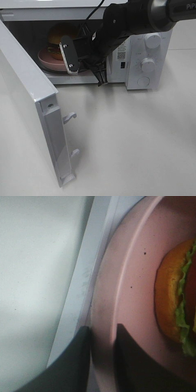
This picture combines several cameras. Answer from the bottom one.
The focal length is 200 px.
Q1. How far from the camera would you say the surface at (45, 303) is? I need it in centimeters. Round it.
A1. 18 cm

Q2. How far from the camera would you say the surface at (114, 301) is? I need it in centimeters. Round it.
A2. 10 cm

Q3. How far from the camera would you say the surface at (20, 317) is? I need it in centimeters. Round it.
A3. 17 cm

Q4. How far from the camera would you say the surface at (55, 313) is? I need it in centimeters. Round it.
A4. 19 cm

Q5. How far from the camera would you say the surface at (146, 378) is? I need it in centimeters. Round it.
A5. 7 cm

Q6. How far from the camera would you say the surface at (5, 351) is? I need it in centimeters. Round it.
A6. 17 cm

